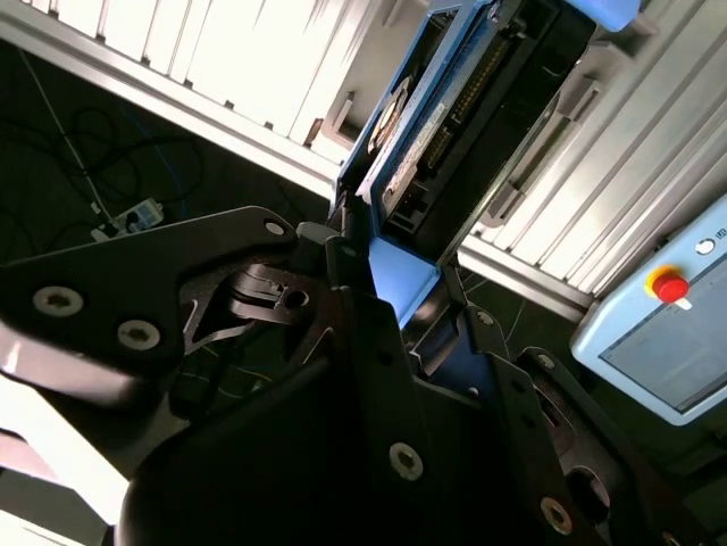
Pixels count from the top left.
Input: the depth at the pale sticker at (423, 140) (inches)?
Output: 5.2
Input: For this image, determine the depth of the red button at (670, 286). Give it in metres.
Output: 0.440
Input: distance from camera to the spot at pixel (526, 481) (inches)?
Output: 2.8
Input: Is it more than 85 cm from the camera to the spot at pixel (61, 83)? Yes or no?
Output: yes
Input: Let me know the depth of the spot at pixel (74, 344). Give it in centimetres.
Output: 6.1
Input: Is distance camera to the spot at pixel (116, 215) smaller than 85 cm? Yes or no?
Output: no
